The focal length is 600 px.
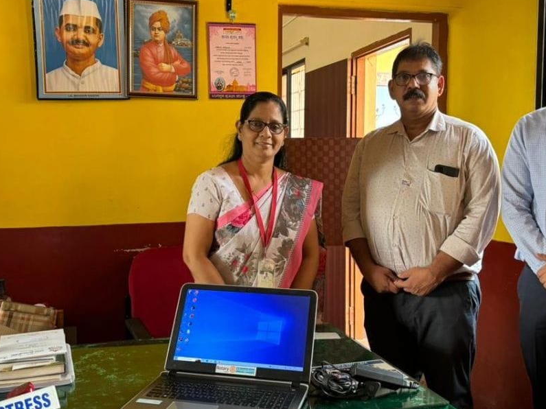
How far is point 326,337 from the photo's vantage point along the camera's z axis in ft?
5.65

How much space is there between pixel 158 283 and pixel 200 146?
646mm

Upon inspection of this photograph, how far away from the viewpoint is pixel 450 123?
1.98 meters

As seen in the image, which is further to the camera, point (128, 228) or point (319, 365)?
point (128, 228)

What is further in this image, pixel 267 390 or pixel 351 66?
pixel 351 66

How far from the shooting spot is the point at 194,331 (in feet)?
4.55

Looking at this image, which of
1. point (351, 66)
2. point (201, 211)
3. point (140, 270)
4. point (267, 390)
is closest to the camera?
point (267, 390)

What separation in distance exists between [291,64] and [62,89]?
333 cm

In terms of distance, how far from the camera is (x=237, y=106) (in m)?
2.71

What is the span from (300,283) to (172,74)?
47.9 inches

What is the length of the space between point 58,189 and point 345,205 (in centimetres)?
122

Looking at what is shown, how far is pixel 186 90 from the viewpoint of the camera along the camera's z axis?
8.64 feet

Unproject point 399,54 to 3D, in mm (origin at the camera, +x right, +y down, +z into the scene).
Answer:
(412, -489, 1991)

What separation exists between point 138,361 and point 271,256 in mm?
516

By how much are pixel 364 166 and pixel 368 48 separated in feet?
6.38

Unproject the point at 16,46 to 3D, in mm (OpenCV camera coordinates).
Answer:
(-1044, -643, 2445)

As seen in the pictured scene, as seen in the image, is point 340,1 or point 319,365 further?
point 340,1

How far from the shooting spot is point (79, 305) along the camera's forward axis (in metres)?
2.58

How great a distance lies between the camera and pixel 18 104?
2.46m

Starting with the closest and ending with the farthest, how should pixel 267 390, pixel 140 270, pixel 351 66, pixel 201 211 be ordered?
1. pixel 267 390
2. pixel 201 211
3. pixel 140 270
4. pixel 351 66

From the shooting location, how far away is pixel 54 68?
8.10ft

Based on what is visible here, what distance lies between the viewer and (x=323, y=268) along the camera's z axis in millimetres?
2590

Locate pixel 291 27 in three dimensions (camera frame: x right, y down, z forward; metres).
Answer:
(0.17, -1.59, 5.46)
